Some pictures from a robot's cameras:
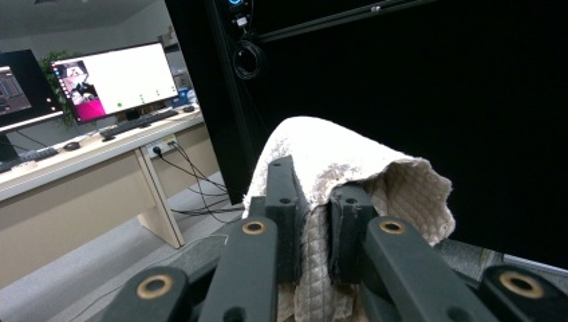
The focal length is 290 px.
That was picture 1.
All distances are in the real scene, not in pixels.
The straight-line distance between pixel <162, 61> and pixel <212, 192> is 1.05 meters.
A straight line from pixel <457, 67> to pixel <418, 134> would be 0.26 meters long.
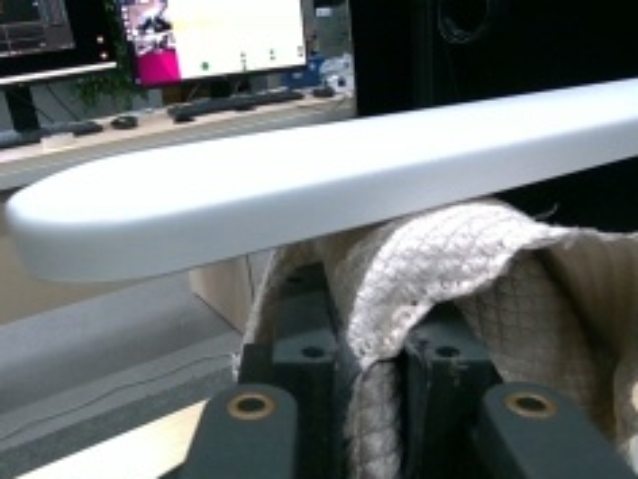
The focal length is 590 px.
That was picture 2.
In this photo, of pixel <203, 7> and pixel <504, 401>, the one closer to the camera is pixel <504, 401>.
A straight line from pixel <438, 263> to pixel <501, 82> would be 1.49 meters long.
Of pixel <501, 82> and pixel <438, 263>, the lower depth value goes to pixel <438, 263>.
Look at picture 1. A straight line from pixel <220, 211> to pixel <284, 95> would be 1.09 meters long.
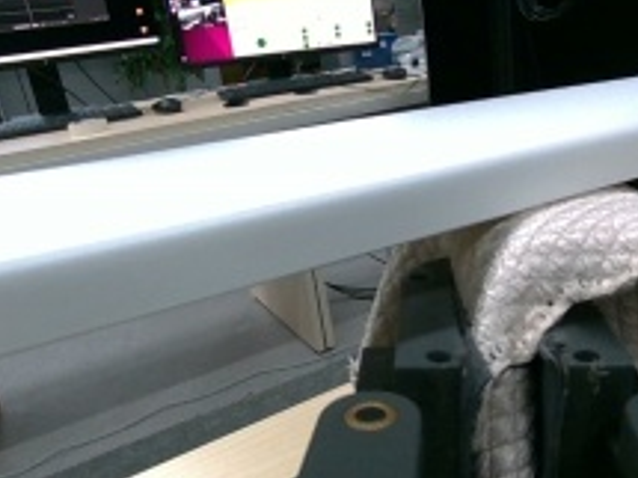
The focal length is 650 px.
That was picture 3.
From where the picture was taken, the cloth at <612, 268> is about 0.08 meters away.
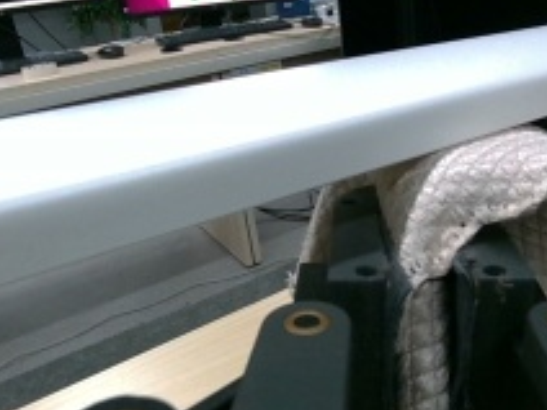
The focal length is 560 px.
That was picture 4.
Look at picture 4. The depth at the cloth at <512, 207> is 0.08 meters.
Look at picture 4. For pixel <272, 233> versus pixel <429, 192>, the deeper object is pixel <272, 233>.
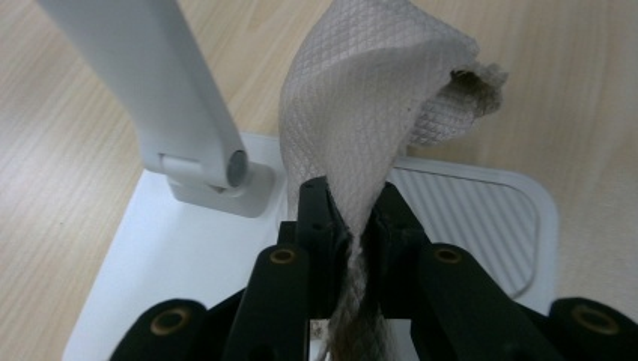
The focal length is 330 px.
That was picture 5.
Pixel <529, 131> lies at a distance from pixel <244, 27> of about 0.17 meters.
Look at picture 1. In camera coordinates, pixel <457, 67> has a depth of 0.91 meters.
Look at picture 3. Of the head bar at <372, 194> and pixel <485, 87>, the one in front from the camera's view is the head bar at <372, 194>.
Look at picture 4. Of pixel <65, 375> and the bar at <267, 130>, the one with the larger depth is pixel <65, 375>.
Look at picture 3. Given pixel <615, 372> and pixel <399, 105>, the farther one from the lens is pixel <399, 105>.
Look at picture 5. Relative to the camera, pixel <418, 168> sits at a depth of 0.14 meters.
